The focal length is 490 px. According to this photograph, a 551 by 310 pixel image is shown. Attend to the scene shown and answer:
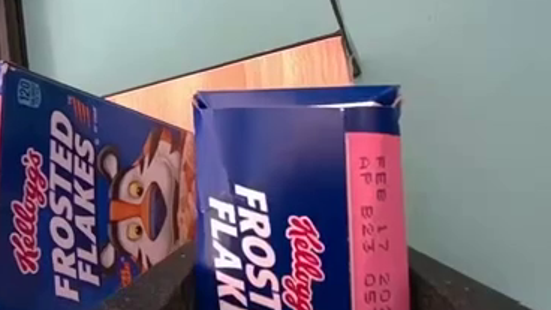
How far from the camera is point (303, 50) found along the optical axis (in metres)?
0.22

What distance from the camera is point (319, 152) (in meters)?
0.08

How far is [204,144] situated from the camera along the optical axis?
0.293 ft

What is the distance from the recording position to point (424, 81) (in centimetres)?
24.9

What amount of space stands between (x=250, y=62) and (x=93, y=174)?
0.342ft

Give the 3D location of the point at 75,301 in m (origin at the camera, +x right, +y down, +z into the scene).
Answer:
(-0.057, 0.042, 0.133)

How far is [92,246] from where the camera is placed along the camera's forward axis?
0.469ft

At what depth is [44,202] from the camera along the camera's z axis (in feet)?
0.41

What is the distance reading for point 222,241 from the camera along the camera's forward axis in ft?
0.28

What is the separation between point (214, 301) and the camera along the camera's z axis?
3.38 inches

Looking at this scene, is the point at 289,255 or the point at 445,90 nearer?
the point at 289,255

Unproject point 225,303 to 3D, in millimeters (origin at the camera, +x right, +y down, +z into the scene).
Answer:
(-9, 26, 85)

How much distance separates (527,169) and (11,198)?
0.22m

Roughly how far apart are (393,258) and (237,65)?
162mm

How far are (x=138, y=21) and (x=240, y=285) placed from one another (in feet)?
0.81

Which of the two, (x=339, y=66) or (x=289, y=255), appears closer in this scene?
(x=289, y=255)

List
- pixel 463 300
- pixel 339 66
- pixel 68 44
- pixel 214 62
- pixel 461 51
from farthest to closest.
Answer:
1. pixel 68 44
2. pixel 214 62
3. pixel 461 51
4. pixel 339 66
5. pixel 463 300

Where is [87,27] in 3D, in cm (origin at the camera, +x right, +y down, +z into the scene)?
(-12.0, -8.1, 30.5)

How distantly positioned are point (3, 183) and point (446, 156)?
0.648 feet

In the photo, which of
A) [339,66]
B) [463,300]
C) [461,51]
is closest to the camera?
[463,300]

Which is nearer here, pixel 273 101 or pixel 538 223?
pixel 273 101

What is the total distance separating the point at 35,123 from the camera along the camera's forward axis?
0.12m
